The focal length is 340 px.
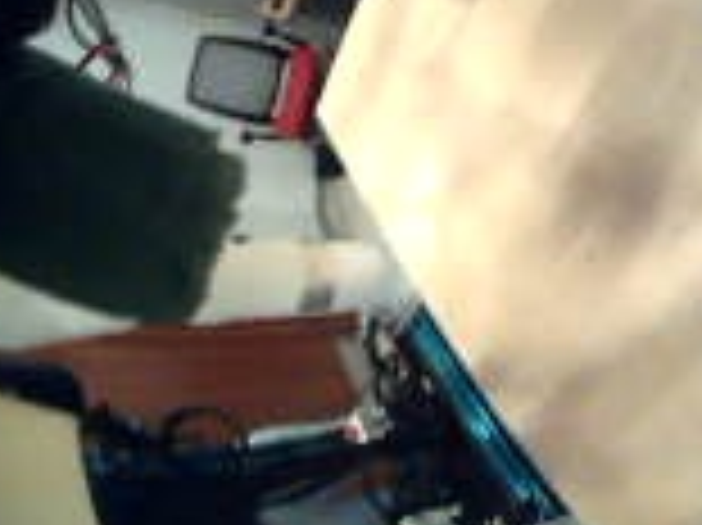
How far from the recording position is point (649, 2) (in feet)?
0.442

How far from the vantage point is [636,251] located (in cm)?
18.6

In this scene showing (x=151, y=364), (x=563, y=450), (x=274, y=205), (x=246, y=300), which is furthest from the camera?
(x=274, y=205)

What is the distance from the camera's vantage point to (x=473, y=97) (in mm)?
312

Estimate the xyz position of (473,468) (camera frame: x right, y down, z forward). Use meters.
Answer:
(0.140, 0.279, 0.412)

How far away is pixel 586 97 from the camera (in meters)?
0.202

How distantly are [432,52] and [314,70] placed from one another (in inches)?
49.26

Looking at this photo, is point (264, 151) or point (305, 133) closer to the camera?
point (305, 133)

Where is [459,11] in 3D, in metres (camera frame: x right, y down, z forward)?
(0.120, -0.297, 0.317)

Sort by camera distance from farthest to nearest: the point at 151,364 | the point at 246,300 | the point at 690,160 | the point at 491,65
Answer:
the point at 151,364, the point at 246,300, the point at 491,65, the point at 690,160

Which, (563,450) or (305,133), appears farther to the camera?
(305,133)

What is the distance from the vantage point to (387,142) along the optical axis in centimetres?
46.1

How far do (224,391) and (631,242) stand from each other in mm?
1648

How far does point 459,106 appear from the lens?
33.0 centimetres

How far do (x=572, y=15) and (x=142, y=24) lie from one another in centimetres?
248.5

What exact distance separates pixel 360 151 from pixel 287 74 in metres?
1.413

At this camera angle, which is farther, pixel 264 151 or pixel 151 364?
pixel 264 151

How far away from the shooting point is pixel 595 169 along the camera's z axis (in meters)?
0.206

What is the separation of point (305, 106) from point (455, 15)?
128.3cm

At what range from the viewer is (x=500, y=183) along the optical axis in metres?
0.291

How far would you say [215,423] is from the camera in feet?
4.581

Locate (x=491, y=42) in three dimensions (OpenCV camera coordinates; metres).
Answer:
(0.140, -0.225, 0.281)

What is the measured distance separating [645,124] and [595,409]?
8.81 inches
